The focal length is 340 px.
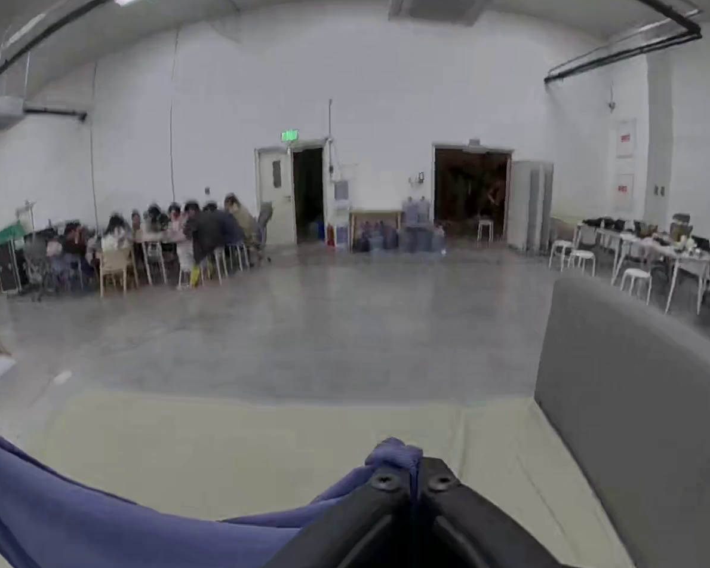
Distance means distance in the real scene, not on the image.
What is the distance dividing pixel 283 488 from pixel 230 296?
136.76 inches

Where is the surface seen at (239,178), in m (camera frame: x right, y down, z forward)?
(-2.359, -2.124, 6.458)

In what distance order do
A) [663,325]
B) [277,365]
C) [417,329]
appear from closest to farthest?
[663,325] → [277,365] → [417,329]

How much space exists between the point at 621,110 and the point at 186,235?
8424 millimetres

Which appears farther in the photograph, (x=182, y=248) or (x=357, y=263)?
(x=357, y=263)

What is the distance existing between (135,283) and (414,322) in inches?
170.04

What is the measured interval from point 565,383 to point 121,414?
148.8cm

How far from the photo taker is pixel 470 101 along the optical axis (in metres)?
6.001

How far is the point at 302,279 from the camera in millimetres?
4484

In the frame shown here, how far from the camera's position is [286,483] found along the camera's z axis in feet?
2.526

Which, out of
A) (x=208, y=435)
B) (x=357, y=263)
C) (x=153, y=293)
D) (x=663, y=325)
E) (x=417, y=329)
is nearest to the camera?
(x=663, y=325)

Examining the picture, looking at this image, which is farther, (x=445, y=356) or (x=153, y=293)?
(x=153, y=293)

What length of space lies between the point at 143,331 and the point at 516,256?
572.1cm

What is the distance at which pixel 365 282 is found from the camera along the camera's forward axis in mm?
4331

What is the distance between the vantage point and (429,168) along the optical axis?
641.4 centimetres

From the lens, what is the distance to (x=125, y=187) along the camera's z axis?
20.856 ft

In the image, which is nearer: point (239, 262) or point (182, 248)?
point (182, 248)

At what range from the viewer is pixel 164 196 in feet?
21.231

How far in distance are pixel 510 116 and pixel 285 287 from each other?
18.633 feet

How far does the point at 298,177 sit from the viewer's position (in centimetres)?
658.6

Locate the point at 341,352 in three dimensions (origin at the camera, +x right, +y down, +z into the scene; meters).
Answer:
(-0.109, 0.529, 2.622)

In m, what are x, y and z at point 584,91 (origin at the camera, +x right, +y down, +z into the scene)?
(4.925, -4.575, 5.696)

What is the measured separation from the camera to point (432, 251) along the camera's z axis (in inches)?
233.75
